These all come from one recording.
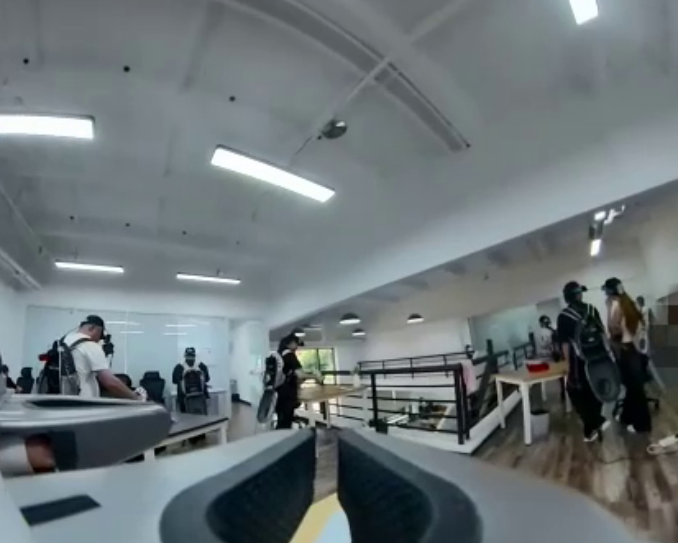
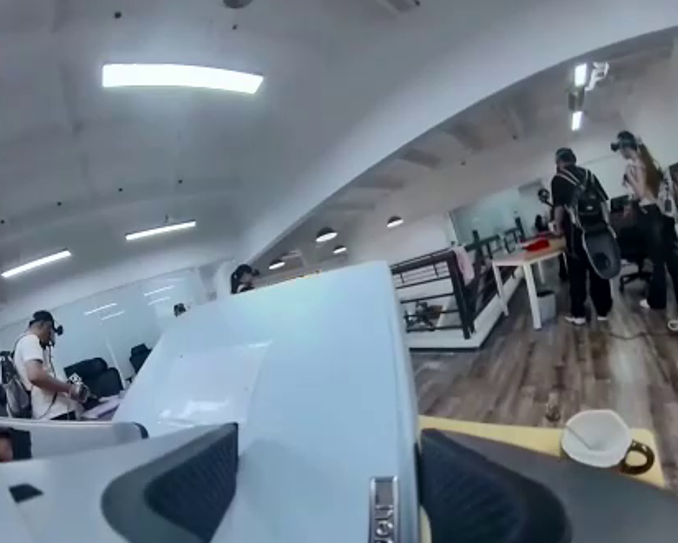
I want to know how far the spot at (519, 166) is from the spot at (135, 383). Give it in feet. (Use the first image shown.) 23.5
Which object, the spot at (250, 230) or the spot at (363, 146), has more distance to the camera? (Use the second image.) spot at (250, 230)
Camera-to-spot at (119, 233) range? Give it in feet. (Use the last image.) 13.4
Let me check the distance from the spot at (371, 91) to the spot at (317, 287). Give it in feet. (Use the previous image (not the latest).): 11.1
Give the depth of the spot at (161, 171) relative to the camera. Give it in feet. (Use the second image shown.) 11.8
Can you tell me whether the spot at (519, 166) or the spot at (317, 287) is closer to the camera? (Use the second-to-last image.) spot at (519, 166)
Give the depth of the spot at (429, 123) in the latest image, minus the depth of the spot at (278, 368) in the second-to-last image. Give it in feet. -2.2
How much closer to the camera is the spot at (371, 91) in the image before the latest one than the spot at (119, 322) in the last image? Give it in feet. 4.8
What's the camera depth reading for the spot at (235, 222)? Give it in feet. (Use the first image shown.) 14.6
